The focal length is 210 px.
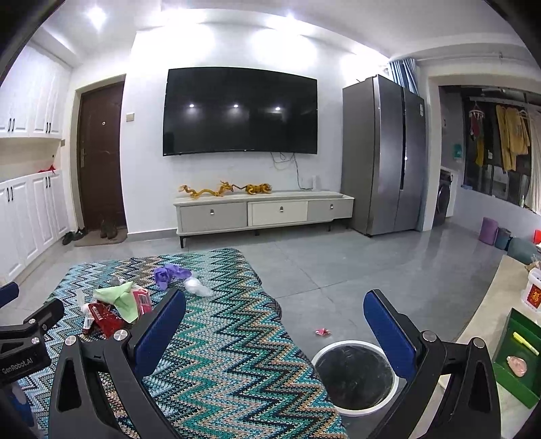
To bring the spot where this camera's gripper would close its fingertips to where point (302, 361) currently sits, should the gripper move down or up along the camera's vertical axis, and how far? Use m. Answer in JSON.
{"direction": "down", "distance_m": 0.156}

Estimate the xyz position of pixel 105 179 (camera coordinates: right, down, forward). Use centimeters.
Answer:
(-216.5, -65.8, 195.4)

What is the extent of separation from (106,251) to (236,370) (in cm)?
208.7

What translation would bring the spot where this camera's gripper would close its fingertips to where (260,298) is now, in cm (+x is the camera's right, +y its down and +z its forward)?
(-3.0, 10.1, 27.7)

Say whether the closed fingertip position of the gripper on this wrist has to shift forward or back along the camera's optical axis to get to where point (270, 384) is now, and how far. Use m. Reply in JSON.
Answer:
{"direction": "forward", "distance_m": 0.092}

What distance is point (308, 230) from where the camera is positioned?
2.222m

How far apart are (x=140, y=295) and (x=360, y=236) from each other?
2138 millimetres

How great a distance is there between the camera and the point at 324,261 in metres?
1.576

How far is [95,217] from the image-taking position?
2037mm

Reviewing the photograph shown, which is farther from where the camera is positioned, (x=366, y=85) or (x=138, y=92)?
(x=366, y=85)

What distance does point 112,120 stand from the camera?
174.9 cm

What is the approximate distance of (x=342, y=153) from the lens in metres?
2.291

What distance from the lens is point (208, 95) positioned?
1.562 metres

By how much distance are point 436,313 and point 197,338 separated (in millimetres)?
1269

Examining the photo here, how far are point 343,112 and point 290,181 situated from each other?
1107 mm

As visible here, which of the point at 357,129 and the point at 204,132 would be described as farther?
the point at 357,129

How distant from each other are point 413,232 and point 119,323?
2.831 meters

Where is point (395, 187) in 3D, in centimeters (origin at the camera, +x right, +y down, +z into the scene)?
(130.0, -46.7, 194.6)

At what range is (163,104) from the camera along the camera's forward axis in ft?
4.915

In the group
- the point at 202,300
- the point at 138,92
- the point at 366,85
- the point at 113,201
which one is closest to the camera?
the point at 202,300

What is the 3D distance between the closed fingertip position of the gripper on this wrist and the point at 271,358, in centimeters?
20.3

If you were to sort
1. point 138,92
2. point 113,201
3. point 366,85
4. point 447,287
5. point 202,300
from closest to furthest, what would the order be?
point 202,300, point 447,287, point 138,92, point 366,85, point 113,201

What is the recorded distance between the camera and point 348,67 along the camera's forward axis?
6.344ft

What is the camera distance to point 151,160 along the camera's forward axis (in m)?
1.643

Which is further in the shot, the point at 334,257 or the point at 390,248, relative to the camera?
the point at 390,248

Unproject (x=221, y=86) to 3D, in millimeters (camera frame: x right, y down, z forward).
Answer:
(-496, -1356, 1570)

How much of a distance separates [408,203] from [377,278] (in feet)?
4.366
